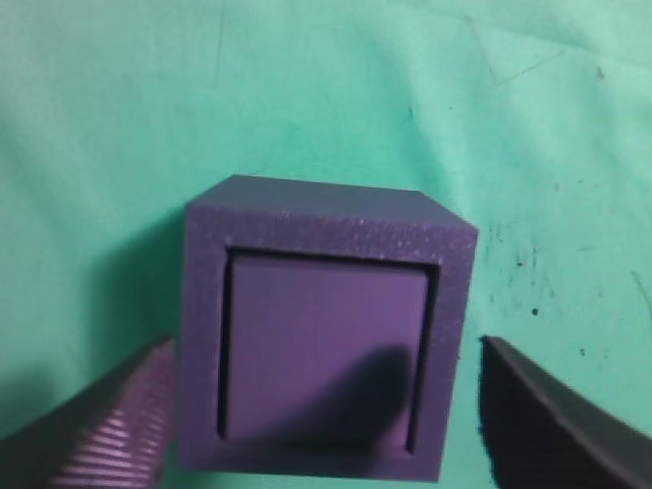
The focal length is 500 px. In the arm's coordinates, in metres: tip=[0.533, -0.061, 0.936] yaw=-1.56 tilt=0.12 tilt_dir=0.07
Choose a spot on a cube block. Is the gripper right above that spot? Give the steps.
Cube block: at (315, 306)
Spot straight below the gripper: (322, 291)
Error right in the image ~ -0.002 m
Error up in the image ~ -0.004 m
Image right, in the arm's axes = (cos(yaw), sin(yaw)) = (cos(-1.56), sin(-1.56)) = (0.011, -1.000)
Image up, in the arm's axes = (-sin(yaw), cos(yaw)) = (1.000, 0.011)
Move = error right * image right + error up * image up = -0.002 * (0.011, -1.000) + (-0.004) * (1.000, 0.011) = (-0.004, 0.002) m
Goal = tip + move = (0.533, -0.061) + (-0.004, 0.002) = (0.529, -0.059) m
Length of the move = sqrt((-0.004)**2 + 0.002**2) = 0.004 m
Lined up (within 0.02 m)? 0.004 < 0.02, so yes
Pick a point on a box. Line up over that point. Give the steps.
Box: at (326, 346)
Spot straight below the gripper: (322, 291)
Error right in the image ~ 0.001 m
Error up in the image ~ -0.016 m
Image right, in the arm's axes = (cos(yaw), sin(yaw)) = (cos(-1.56), sin(-1.56)) = (0.011, -1.000)
Image up, in the arm's axes = (-sin(yaw), cos(yaw)) = (1.000, 0.011)
Move = error right * image right + error up * image up = 0.001 * (0.011, -1.000) + (-0.016) * (1.000, 0.011) = (-0.016, -0.001) m
Goal = tip + move = (0.533, -0.061) + (-0.016, -0.001) = (0.517, -0.062) m
Length of the move = sqrt((-0.016)**2 + (-0.001)**2) = 0.016 m
Lined up before the move (within 0.02 m)? 0.016 < 0.02, so yes
